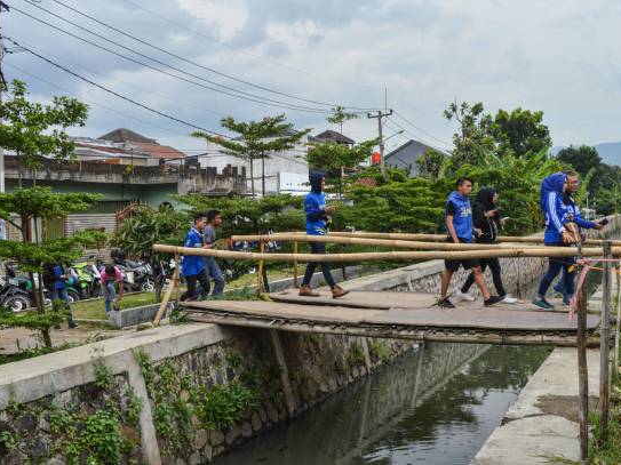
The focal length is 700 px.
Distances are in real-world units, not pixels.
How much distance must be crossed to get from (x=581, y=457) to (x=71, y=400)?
13.6ft

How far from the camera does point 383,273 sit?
14035 mm

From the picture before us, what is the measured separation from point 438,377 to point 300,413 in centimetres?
324

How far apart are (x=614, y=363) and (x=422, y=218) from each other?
533 inches

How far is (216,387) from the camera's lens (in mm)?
8122

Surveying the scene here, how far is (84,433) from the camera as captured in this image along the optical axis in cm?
611

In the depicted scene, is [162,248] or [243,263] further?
[243,263]

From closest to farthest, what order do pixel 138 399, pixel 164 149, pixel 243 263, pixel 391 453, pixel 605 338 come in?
pixel 605 338 < pixel 138 399 < pixel 391 453 < pixel 243 263 < pixel 164 149

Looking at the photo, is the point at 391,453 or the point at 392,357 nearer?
the point at 391,453

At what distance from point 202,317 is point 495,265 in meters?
3.82

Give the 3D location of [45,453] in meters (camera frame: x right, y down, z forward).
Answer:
(-2.17, 1.80, 5.71)

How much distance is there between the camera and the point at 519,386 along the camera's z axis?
422 inches

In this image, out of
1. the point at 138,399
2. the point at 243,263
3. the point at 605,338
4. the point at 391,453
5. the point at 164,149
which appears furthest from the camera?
the point at 164,149

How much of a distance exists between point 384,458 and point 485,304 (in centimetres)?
231

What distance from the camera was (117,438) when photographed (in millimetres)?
6320

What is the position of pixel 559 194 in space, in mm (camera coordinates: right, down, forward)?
(3045, -461, 8547)

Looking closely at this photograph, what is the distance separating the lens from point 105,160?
33819 mm

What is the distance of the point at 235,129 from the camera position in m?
21.0

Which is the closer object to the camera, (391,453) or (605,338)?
(605,338)

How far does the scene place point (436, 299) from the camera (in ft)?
31.3

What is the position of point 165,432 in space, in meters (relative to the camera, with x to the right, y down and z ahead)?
(-1.46, 2.01, 7.00)

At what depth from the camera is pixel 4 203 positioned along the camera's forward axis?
7.70m

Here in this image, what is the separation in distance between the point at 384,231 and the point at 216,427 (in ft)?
42.1
